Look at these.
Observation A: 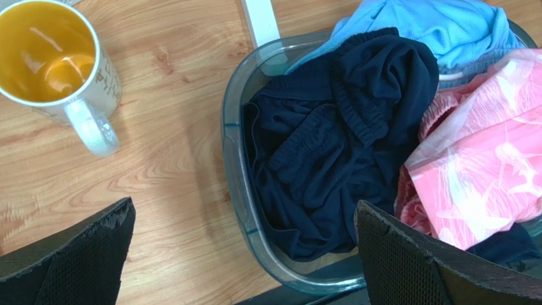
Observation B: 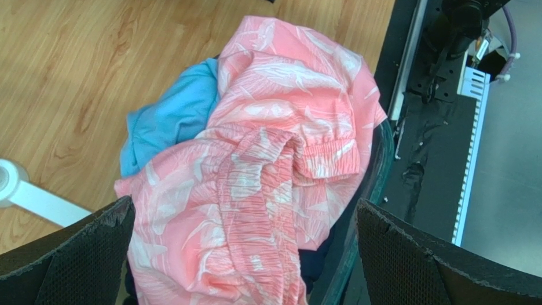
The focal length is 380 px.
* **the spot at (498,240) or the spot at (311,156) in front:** the spot at (311,156)
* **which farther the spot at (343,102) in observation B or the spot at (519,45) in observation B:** the spot at (519,45) in observation B
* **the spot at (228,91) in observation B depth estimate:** 38.5 centimetres
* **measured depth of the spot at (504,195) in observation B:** 53.2 centimetres
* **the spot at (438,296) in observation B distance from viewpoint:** 8.6 centimetres
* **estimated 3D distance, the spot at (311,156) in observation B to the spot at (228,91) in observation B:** 11.8 centimetres
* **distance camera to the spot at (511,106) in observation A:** 35.2 centimetres
